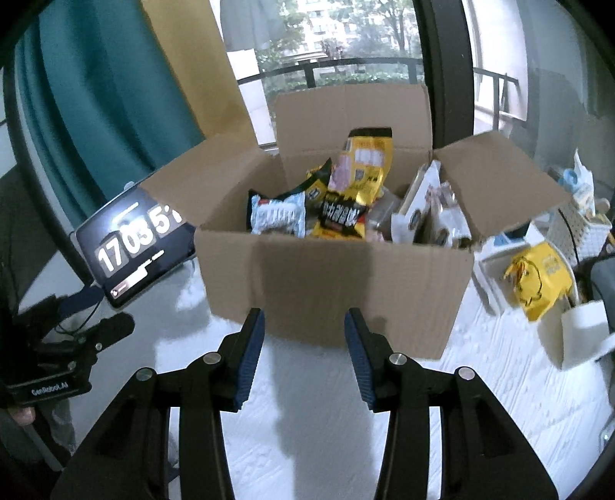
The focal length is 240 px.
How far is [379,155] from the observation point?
215 mm

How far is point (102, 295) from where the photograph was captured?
14.17 inches

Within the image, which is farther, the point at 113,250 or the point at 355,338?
the point at 113,250

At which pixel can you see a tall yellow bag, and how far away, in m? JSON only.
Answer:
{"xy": [363, 169], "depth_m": 0.238}

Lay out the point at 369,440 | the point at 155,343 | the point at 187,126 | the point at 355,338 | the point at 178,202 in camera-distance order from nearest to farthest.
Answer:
the point at 355,338 → the point at 369,440 → the point at 178,202 → the point at 155,343 → the point at 187,126

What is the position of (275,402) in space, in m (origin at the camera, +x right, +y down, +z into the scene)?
(-0.028, 0.154, 0.207)

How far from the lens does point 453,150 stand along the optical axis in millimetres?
264

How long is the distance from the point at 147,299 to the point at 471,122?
0.630 m

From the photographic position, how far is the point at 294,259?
196 mm

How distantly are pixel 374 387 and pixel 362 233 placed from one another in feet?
0.576

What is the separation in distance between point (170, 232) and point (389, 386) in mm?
420

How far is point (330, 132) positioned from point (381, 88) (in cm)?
11.7

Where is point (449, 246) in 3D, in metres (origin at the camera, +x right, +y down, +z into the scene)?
(0.114, -0.004, 0.160)

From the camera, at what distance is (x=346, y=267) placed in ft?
0.600

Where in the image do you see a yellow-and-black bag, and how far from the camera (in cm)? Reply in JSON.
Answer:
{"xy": [340, 221], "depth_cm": 24.8}

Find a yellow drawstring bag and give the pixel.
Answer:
(538,281)

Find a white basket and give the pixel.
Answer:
[580, 231]

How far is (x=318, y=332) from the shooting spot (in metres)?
0.225

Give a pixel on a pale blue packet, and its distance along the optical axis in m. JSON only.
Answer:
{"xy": [277, 217], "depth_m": 0.256}

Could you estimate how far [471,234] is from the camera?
0.520 ft

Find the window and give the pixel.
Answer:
(338, 46)

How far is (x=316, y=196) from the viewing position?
302mm

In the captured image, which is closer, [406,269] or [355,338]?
[355,338]
